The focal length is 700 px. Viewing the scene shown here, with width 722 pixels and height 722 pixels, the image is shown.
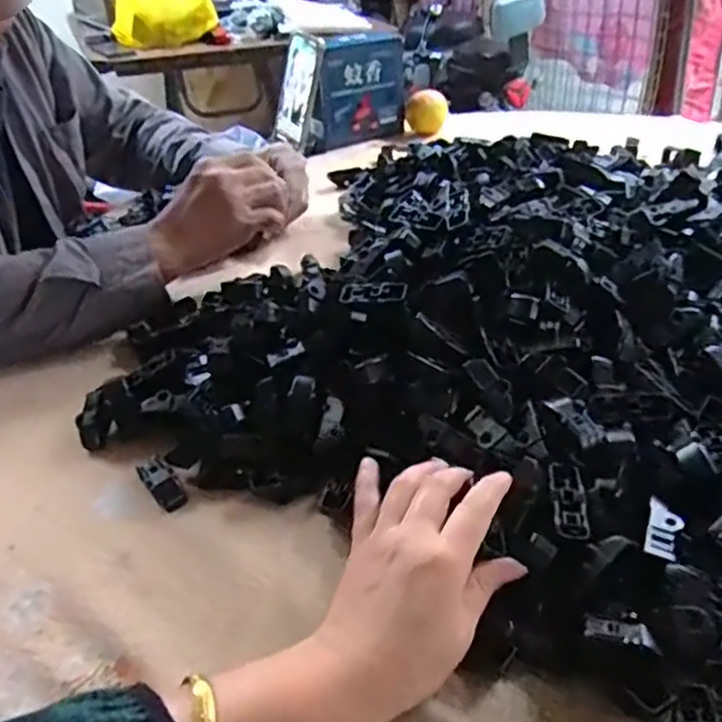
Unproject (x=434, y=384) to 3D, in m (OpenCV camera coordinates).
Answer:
(0.049, 0.016, 0.461)

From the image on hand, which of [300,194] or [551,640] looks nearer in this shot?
[551,640]

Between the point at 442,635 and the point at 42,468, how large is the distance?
0.312 metres

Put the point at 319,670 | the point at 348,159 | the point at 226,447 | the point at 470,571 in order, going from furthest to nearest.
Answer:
the point at 348,159 > the point at 226,447 > the point at 470,571 > the point at 319,670

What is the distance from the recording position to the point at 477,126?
3.524ft

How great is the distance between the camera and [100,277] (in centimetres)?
60.7

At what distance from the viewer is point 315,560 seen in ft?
1.382

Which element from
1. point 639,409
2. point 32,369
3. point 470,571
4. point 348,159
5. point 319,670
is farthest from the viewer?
point 348,159

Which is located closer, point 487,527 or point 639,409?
point 487,527

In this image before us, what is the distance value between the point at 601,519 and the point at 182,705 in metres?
0.229

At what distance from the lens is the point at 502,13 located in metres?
2.314

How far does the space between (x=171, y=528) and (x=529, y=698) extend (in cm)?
23.7

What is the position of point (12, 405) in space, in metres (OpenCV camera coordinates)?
(-0.275, 0.035, 0.552)

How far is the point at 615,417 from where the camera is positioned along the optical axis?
42.0 cm

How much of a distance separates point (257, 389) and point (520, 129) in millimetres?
738

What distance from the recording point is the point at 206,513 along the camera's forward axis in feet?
1.504

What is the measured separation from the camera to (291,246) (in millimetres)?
782

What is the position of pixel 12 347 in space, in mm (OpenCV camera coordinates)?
(-297, -12, 595)

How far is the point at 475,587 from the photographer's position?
0.345 m

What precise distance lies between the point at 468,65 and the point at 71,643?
255.3cm

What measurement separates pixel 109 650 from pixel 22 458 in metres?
0.183

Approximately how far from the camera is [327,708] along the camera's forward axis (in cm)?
30.6

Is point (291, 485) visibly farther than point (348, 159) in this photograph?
No
